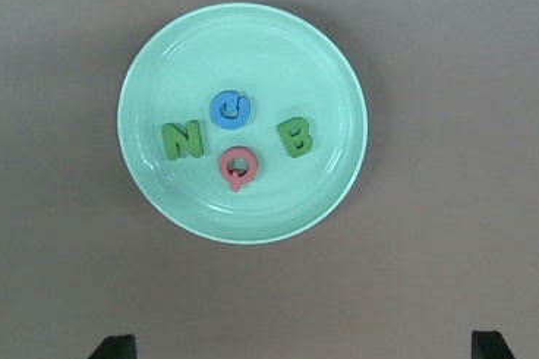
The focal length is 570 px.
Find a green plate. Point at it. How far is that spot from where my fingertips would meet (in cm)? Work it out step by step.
Where the fingertips would meet: at (304, 343), depth: about 16.4 cm
Green plate: at (295, 109), depth: about 47.2 cm
Forward = object depth - fingertip depth = 47.2 - 16.4 = 30.8 cm
Right of the fingertips: about -2.8 cm
Down from the fingertips: about -8.3 cm
Straight-line distance = sqrt(forward^2 + right^2 + down^2) = sqrt(30.8^2 + (-2.8)^2 + (-8.3)^2) = 32.0 cm
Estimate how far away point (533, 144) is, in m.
0.488
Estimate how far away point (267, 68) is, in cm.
46.3
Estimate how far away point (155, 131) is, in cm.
47.0
